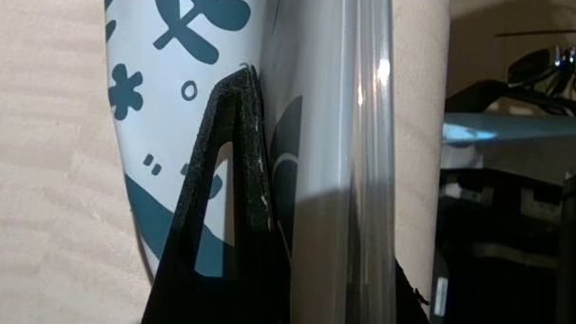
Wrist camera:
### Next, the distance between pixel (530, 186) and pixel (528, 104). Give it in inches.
~4.0 inches

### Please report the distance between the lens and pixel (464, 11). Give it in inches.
~44.1 inches

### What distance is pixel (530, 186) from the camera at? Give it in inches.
~32.5 inches

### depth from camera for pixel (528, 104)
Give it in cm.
~82.0 centimeters

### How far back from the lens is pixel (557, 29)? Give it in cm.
~114.6 centimeters

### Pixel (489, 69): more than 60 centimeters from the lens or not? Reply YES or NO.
YES

